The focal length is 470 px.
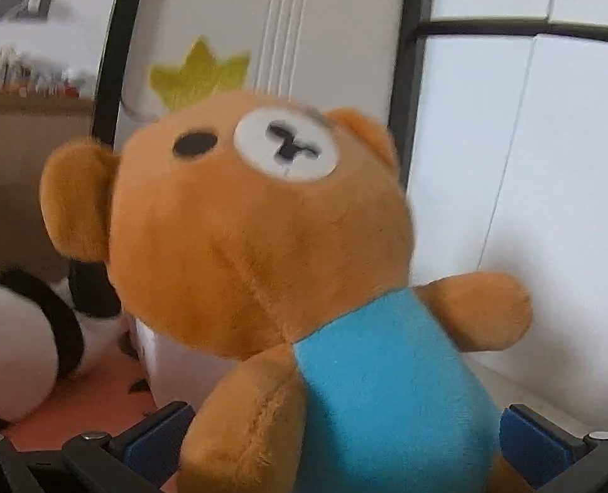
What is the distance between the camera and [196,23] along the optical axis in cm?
39.8

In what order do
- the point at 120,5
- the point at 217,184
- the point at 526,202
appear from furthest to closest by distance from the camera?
the point at 526,202 → the point at 120,5 → the point at 217,184

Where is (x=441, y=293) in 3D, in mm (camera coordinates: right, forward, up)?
(51, 169, -17)

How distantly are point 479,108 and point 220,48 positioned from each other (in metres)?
0.270

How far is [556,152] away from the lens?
382 millimetres

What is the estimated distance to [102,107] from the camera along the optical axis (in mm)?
369

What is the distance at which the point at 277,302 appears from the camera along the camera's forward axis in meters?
0.129

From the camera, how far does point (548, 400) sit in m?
0.372

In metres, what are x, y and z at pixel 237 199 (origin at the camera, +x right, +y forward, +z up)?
(-0.018, 0.130, 0.013)

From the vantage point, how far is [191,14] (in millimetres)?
393

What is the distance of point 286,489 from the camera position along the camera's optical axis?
99 mm

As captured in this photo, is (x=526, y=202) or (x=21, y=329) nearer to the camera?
(x=21, y=329)

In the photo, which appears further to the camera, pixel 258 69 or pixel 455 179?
pixel 455 179

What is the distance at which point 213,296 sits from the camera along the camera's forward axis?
0.127 m

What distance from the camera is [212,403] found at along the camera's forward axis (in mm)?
108

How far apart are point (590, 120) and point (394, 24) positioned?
0.862 ft

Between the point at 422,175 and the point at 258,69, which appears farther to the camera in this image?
the point at 422,175

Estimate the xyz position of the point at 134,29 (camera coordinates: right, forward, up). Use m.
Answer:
(-0.154, 0.369, 0.196)

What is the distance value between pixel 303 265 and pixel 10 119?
2.695 feet

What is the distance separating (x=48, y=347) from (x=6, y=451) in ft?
0.426

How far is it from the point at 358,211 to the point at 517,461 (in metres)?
0.087

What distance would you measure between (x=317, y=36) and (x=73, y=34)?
0.948m

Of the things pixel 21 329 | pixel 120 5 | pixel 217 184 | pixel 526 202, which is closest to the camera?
pixel 217 184
